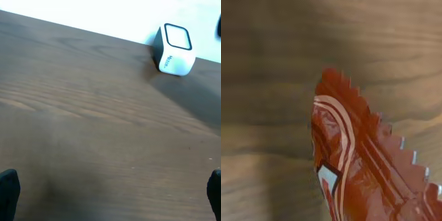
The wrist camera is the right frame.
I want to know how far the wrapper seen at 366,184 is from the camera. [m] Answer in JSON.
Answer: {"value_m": 0.067}
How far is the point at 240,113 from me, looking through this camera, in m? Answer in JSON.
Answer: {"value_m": 0.158}
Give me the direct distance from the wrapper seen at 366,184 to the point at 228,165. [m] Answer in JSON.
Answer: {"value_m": 0.106}
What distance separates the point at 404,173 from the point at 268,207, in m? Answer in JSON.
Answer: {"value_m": 0.120}
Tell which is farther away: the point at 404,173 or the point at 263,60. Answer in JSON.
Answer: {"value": "point at 263,60"}
